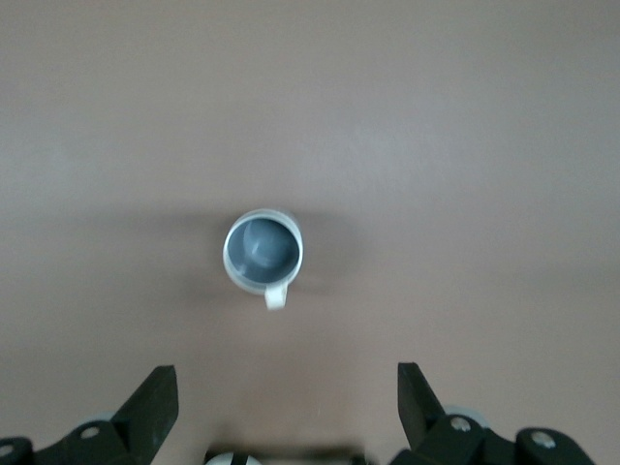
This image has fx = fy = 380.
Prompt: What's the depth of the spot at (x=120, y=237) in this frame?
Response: 18.9 inches

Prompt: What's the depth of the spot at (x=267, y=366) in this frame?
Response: 19.7 inches

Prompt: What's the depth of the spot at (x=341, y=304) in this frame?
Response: 19.4 inches

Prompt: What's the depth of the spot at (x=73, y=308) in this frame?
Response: 19.3 inches

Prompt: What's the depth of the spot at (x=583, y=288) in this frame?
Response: 19.4 inches

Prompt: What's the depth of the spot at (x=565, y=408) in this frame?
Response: 20.1 inches

